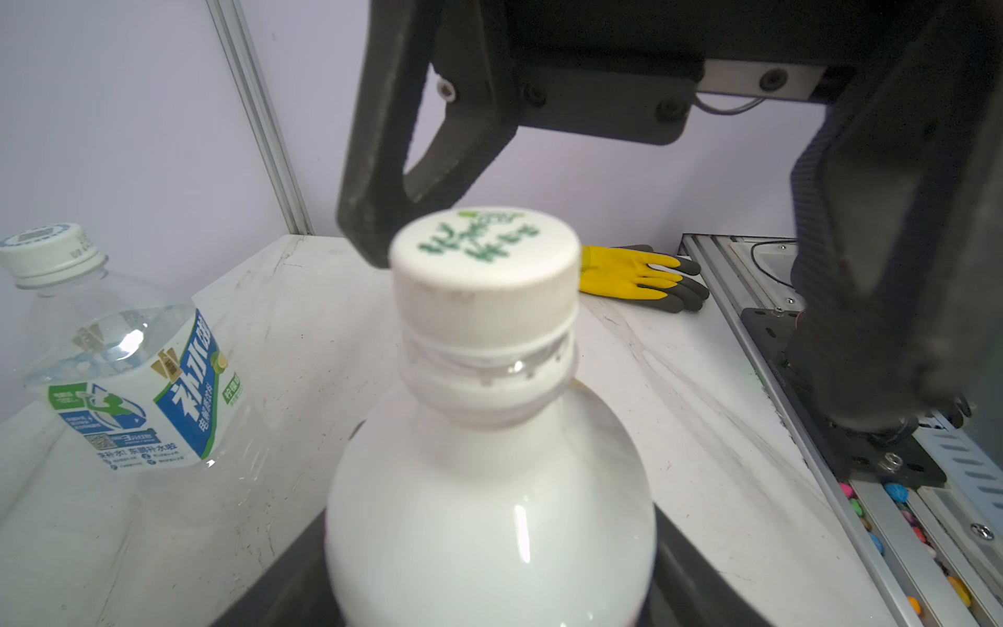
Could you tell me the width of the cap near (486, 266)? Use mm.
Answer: 27 mm
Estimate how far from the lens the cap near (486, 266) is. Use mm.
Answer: 49 mm
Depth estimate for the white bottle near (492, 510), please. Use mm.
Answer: 61 mm
